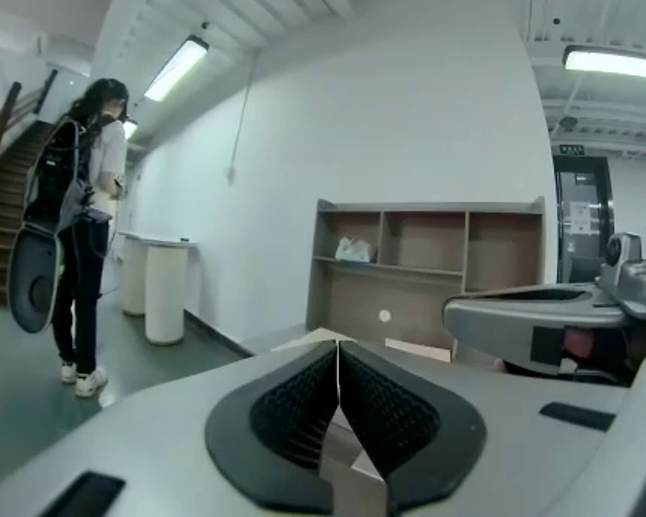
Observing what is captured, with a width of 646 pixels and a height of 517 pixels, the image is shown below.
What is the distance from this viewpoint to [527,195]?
2.080 ft

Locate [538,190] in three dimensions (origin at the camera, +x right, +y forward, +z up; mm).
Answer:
(789, 610, 225)

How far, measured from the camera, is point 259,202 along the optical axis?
1473mm

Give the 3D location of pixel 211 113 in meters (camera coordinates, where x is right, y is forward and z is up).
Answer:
(-1.246, 2.053, 1.545)

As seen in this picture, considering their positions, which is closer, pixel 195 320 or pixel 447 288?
pixel 447 288

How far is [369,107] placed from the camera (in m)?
1.01

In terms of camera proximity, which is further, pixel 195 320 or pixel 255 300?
pixel 195 320

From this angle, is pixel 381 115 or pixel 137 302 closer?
pixel 381 115

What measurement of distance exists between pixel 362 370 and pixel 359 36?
5.747 ft

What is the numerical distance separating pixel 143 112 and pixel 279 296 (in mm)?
3957

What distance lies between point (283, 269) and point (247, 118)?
1329mm

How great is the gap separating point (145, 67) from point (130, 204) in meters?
3.06

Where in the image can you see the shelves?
[428, 263]

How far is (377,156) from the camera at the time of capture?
99.6 centimetres

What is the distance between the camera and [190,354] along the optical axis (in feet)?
4.69

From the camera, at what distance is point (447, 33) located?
0.74 metres

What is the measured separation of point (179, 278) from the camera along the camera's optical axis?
5.252 ft

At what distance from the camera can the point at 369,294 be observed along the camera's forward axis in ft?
3.29
